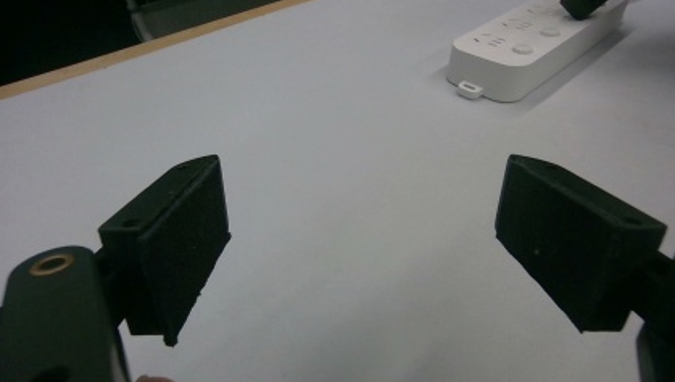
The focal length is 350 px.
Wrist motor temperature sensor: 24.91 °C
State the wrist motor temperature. 24.91 °C
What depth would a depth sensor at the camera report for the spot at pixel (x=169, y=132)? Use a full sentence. The depth of the spot at pixel (x=169, y=132) is 29.1 cm.
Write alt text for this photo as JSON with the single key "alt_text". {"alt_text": "Two dark gripper fingers open above a pale tabletop, with a white power strip near the top right."}
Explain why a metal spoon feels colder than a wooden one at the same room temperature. Metal conducts heat away from your hand faster than wood does.
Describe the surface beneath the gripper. A plain, pale tabletop
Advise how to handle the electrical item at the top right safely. Keep it dry and grip its casing.
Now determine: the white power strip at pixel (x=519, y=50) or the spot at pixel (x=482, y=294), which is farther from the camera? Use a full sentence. In terms of distance to the camera, between the white power strip at pixel (x=519, y=50) and the spot at pixel (x=482, y=294) the larger belongs to the white power strip at pixel (x=519, y=50).
